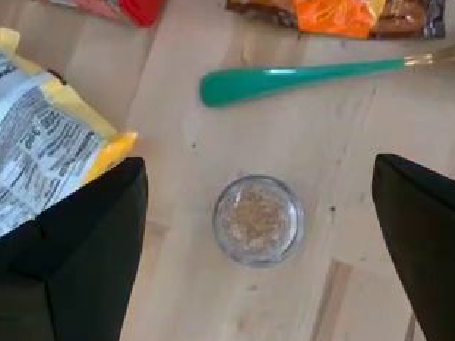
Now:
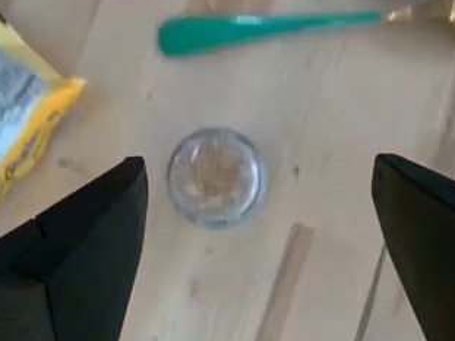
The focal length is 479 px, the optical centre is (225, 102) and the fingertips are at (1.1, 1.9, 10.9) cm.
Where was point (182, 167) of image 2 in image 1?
[226, 212]
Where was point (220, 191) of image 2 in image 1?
[262, 233]
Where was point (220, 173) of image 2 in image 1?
[261, 216]
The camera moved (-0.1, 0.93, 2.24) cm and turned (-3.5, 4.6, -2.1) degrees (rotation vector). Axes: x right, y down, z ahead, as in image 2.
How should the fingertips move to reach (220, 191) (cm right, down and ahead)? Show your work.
Match in image 1: (262, 233)
Lens distortion: small, but the shift is too small to rely on once the turn is undone
Depth ≈ 17.6 cm
Right of the camera = (x - centre x) · depth / focal length = (220 - 225) · 17.6 / 479 = -0.2 cm
Down from the camera = (y - centre y) · depth / focal length = (191 - 102) · 17.6 / 479 = 3.3 cm
Offset = (right, down, depth) - fingertips = (-0.2, 3.3, 17.6) - (1.1, 1.9, 10.9) = (-1.3, 1.4, 6.7) cm
Between the fingers? no
